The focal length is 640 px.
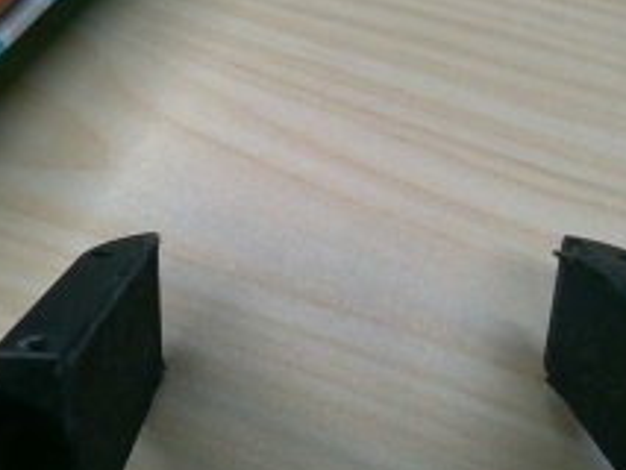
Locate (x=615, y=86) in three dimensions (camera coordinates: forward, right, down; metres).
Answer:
(0.138, 0.065, -0.032)

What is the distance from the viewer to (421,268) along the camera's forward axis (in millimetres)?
115

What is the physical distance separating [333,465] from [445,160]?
62mm

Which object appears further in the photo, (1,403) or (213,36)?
(213,36)

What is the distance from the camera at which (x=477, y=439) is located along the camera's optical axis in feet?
0.33

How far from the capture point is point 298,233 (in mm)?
118

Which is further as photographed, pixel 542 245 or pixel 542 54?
pixel 542 54

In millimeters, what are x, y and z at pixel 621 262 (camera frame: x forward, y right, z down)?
(80, 38, 3)

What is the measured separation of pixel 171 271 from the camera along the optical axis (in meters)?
0.11

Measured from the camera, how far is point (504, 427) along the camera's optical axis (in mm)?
101

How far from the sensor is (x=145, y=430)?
0.10 metres

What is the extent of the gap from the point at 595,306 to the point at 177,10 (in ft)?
0.37

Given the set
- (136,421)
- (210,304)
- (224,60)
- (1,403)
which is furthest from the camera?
(224,60)

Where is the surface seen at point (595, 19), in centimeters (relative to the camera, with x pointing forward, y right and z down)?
(14.9, 6.5, -5.0)

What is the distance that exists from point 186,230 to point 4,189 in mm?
37

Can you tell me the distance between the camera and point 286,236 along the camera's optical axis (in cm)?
11.8

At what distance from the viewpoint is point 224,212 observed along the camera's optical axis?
0.12 metres

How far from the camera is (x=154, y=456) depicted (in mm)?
97

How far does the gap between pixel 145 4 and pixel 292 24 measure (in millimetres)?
35

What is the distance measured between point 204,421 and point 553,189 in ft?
0.26

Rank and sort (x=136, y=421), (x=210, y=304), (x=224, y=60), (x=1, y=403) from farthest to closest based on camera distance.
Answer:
(x=224, y=60) → (x=210, y=304) → (x=136, y=421) → (x=1, y=403)

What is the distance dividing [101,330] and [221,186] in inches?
2.30

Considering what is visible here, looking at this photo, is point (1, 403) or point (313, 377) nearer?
point (1, 403)
